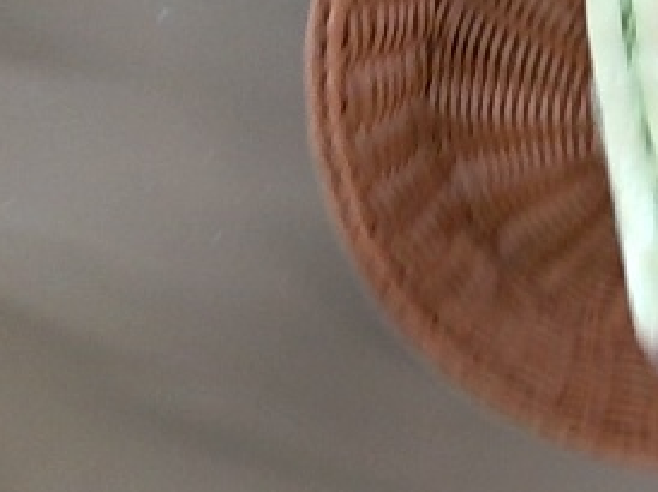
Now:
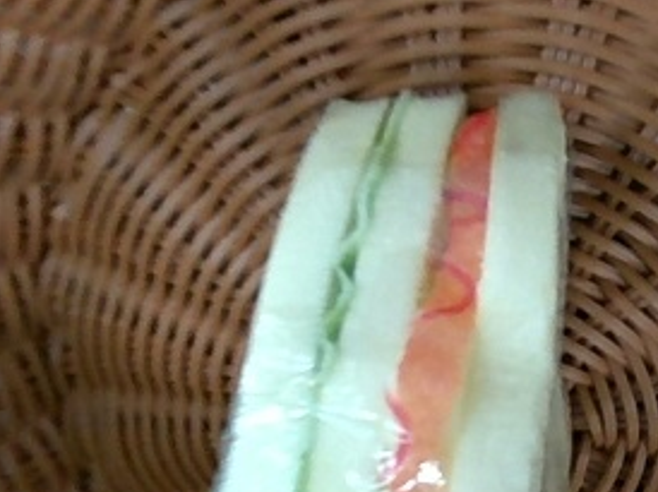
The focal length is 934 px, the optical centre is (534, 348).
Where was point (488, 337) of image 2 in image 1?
out of view
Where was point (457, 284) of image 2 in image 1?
out of view
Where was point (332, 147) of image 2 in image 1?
out of view
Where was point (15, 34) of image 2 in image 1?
out of view
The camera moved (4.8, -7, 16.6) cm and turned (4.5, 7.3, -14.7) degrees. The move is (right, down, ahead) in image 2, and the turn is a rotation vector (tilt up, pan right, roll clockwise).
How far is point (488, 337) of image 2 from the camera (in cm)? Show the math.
Match in image 1: out of view, so can't triangulate
Estimated depth ≈ 14.8 cm
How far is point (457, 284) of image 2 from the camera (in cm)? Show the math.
Match in image 1: out of view, so can't triangulate
Estimated depth ≈ 15.2 cm
